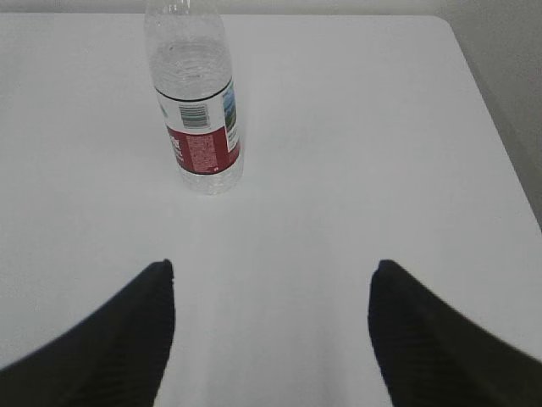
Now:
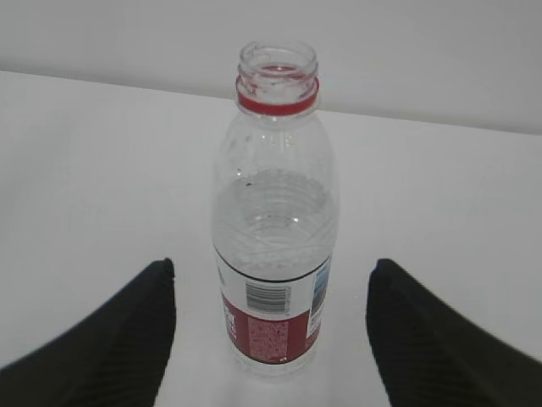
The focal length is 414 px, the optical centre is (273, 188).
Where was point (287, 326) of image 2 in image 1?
[212, 139]
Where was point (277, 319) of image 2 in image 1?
[204, 132]
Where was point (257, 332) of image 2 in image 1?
[194, 147]
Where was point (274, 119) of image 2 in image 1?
out of view
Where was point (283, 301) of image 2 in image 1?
[204, 116]
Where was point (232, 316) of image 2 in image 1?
[177, 141]
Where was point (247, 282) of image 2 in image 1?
[179, 105]
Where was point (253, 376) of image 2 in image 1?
[200, 191]
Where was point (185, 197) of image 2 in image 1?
[130, 91]
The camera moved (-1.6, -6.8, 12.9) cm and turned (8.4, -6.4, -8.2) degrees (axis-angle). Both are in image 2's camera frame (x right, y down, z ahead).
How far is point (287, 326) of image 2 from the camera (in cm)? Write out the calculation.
In image 1: (212, 139)
Lens distortion: small
Corrected for the turn = (212, 139) rotated by (-8.4, 6.4, 8.2) degrees = (262, 195)
Shift in y = 195 − 326 = -131 px
Pixels from centre = 195 − 188 = 7 px
Depth = (focal length × move down − pixels from centre × move ahead) / shift = (414 × (-6.8) − 7 × 12.9) / (-131) = (-2815.2 − 90.3) / (-131) = -2905.5 / (-131) = 22.2 cm
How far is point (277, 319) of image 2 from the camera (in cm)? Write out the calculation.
In image 1: (204, 132)
Lens distortion: small
Corrected for the turn = (204, 132) rotated by (-8.4, 6.4, 8.2) degrees = (255, 187)
Shift in y = 187 − 319 = -132 px
Pixels from centre = 187 − 188 = -1 px
Depth = (focal length × move down − pixels from centre × move ahead) / shift = (414 × (-6.8) − (-1) × 12.9) / (-132) = (-2815.2 − (-12.9)) / (-132) = -2802.3 / (-132) = 21.2 cm
